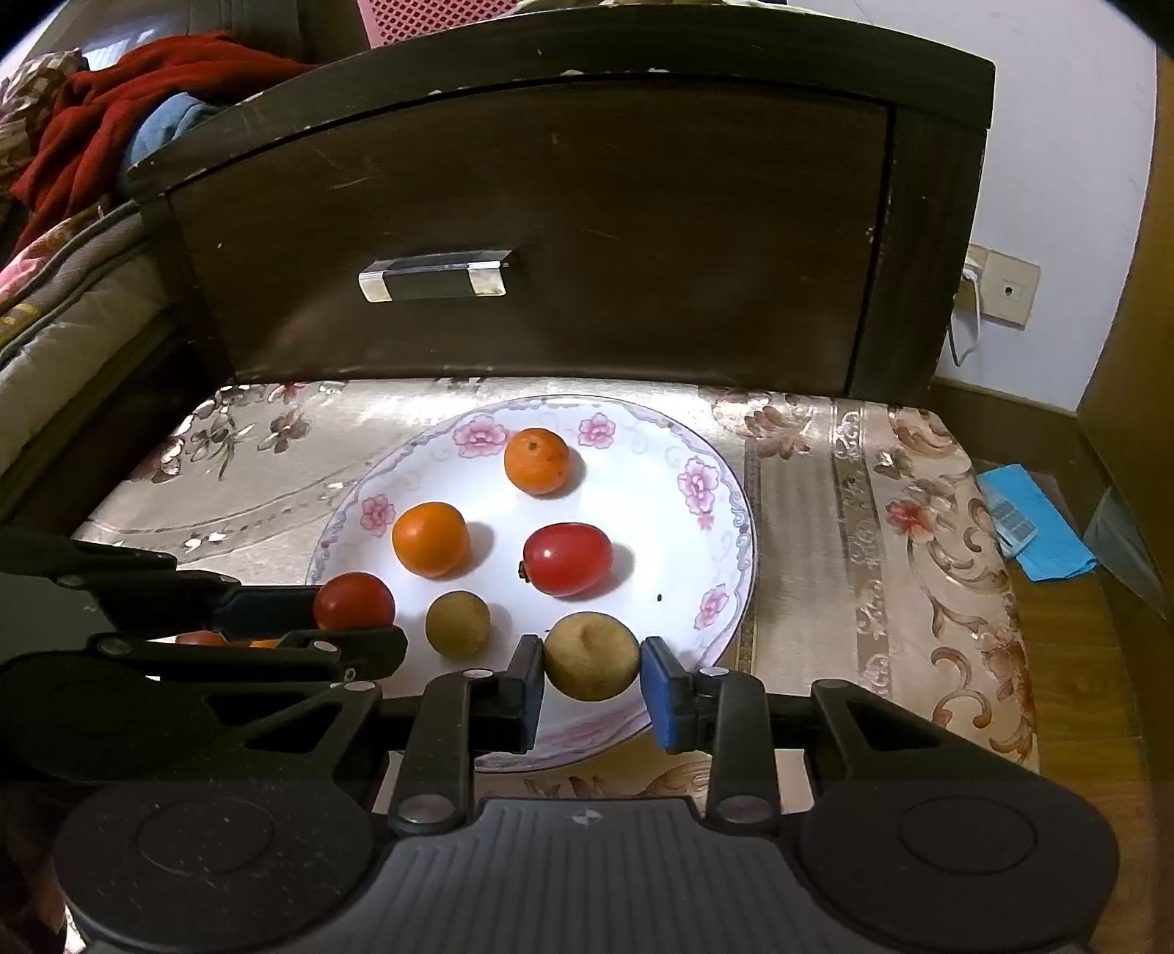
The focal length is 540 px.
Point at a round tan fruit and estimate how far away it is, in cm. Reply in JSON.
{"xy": [593, 654], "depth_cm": 13.1}
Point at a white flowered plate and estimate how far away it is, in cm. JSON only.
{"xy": [666, 498], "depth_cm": 23.5}
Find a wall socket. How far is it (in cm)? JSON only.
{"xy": [1009, 282], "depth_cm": 48.1}
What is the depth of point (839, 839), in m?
0.047
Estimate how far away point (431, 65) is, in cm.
18.3
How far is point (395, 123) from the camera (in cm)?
21.0
